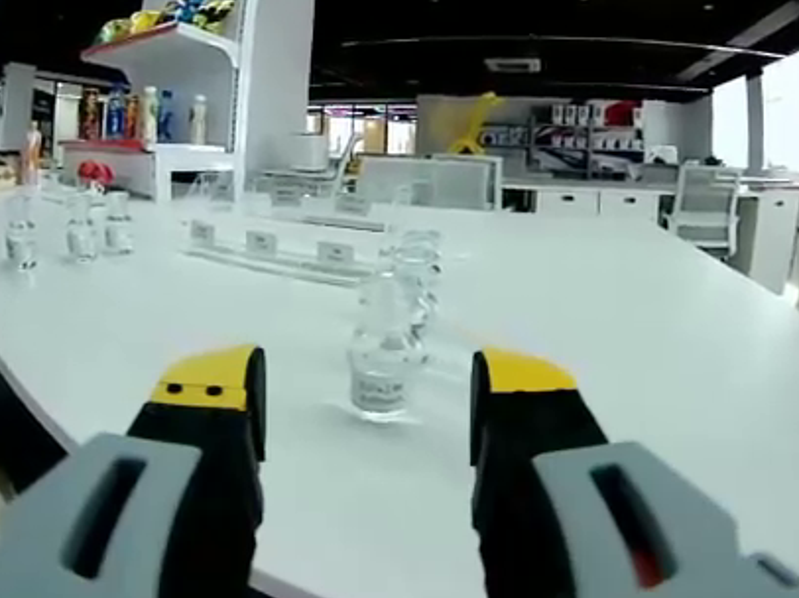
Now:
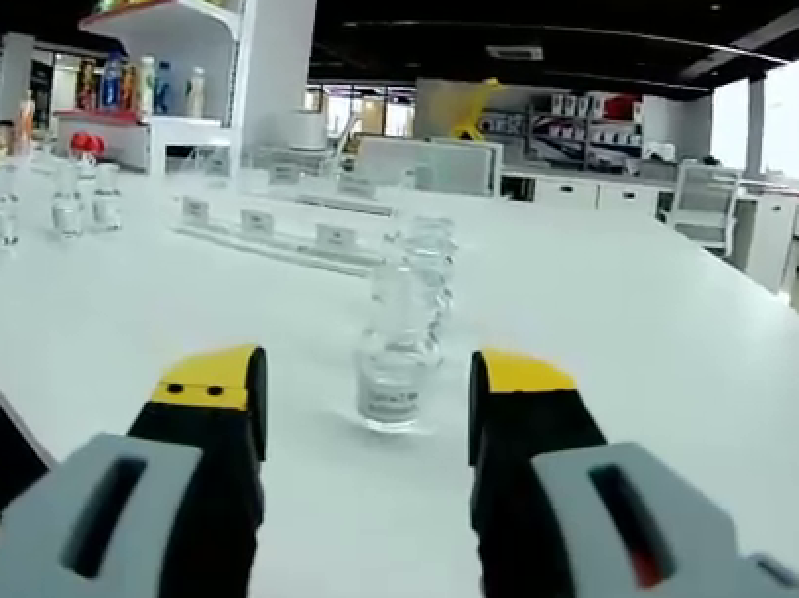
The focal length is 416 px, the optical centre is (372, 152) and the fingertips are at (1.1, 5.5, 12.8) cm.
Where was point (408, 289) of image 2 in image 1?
[390, 292]
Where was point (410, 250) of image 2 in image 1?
[398, 260]
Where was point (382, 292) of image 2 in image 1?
[367, 295]
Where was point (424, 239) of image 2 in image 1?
[413, 249]
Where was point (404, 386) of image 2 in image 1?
[389, 378]
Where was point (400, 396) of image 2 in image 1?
[386, 387]
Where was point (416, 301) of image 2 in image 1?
[399, 303]
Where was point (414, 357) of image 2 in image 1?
[400, 353]
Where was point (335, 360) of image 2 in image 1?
[334, 363]
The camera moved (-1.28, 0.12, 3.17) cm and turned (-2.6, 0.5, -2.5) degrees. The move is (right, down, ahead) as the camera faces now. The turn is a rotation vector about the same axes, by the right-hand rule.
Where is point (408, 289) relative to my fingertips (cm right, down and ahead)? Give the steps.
Match in image 1: (390, 292)
Lens distortion: small
Corrected for the turn = (390, 292) rotated by (2.6, -0.5, 2.5) degrees = (381, 272)
Shift in x = 381 − 408 = -27 px
Pixels from centre = 381 − 372 = 9 px
Depth = (focal length × move right − pixels from centre × move ahead) / shift = (416 × (-1.28) − 9 × 3.17) / (-27) = (-532.48 − 28.53) / (-27) = -561.01 / (-27) = 20.8 cm
Right of the camera ≈ 1.8 cm
Down from the camera ≈ 7.2 cm
Offset = (right, down, depth) − fingertips = (1.8, 7.2, 20.8) − (1.1, 5.5, 12.8) = (0.7, 1.7, 8.0) cm
Is that point where the fingertips would close? no
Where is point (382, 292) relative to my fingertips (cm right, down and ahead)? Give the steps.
Match in image 1: (367, 295)
Lens distortion: small
Corrected for the turn = (367, 295) rotated by (2.6, -0.5, 2.5) degrees = (358, 274)
Shift in x = 358 − 382 = -24 px
Pixels from centre = 358 − 372 = -14 px
Depth = (focal length × move right − pixels from centre × move ahead) / shift = (416 × (-1.28) − (-14) × 3.17) / (-24) = (-532.48 − (-44.38)) / (-24) = -488.1 / (-24) = 20.3 cm
Right of the camera ≈ 0.5 cm
Down from the camera ≈ 7.1 cm
Offset = (right, down, depth) − fingertips = (0.5, 7.1, 20.3) − (1.1, 5.5, 12.8) = (-0.6, 1.6, 7.5) cm
Is that point where the fingertips would close? no
